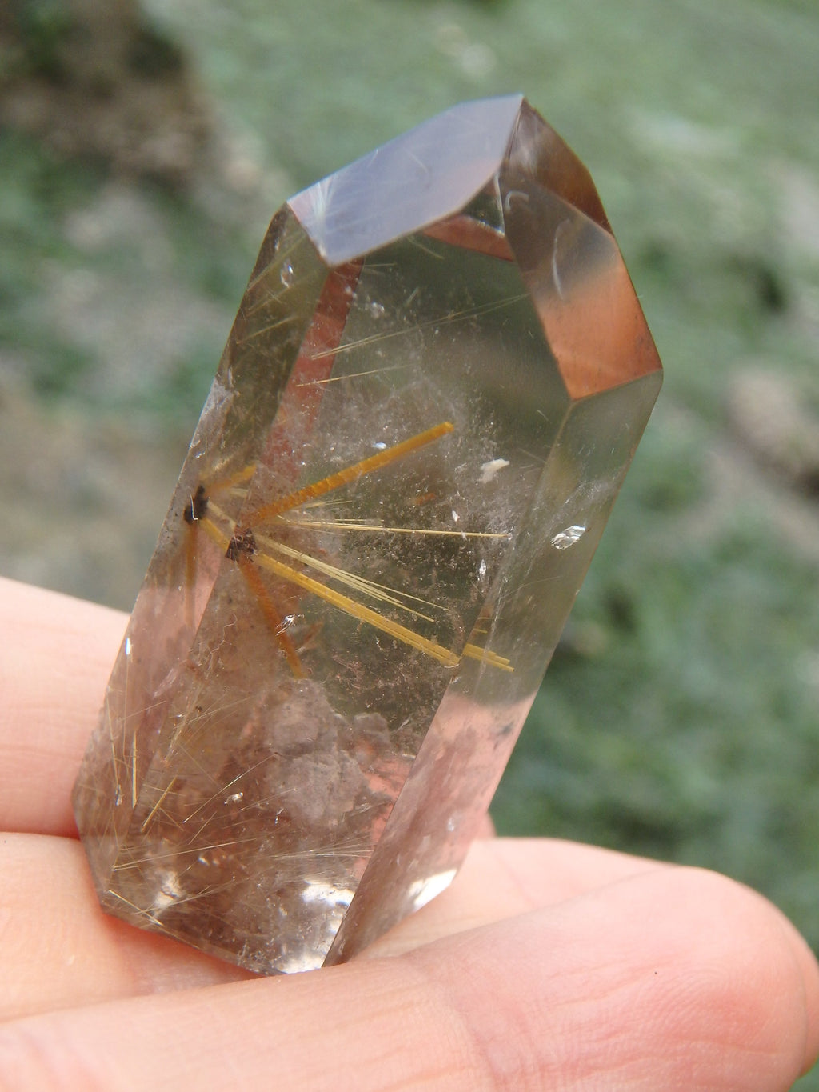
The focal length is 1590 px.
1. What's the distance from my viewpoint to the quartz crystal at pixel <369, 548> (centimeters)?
7.8 cm.
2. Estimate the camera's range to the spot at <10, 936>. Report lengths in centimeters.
7.9 cm.
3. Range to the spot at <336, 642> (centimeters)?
7.9 cm.
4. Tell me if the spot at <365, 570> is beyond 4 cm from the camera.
Yes.
